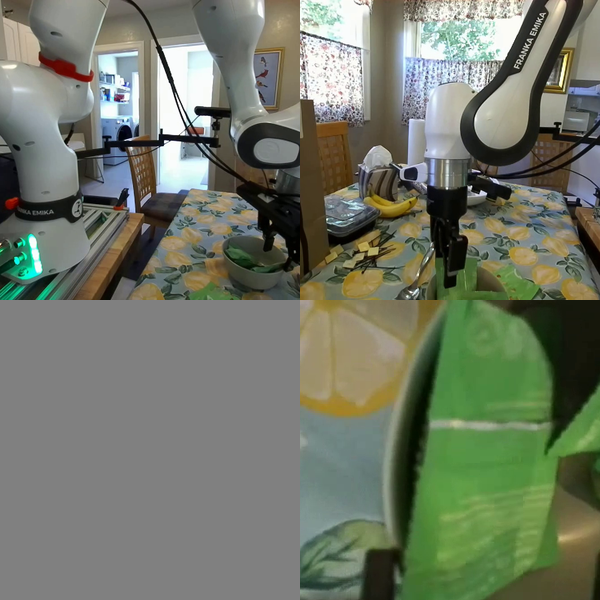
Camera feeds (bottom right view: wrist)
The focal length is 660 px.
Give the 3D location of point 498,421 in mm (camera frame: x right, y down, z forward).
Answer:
(12, -7, 166)

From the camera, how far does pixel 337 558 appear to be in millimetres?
227

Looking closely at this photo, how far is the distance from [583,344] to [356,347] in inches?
2.93

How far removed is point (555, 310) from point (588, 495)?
62mm

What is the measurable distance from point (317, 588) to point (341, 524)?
26 mm

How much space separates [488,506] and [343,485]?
6.9 centimetres

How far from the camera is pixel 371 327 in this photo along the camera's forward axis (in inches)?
8.33

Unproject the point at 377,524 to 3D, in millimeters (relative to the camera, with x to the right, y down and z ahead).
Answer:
(-26, 26, 228)

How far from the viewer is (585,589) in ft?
0.76

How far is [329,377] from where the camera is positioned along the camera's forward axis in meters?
0.21

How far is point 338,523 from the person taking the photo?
224 millimetres

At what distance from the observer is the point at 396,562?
0.15m

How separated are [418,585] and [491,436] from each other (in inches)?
1.61

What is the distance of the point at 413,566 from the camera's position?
153mm

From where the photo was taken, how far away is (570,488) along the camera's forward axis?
0.750ft

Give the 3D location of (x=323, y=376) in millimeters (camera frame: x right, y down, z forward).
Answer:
(-41, -23, 211)

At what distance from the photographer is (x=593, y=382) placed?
0.23 meters
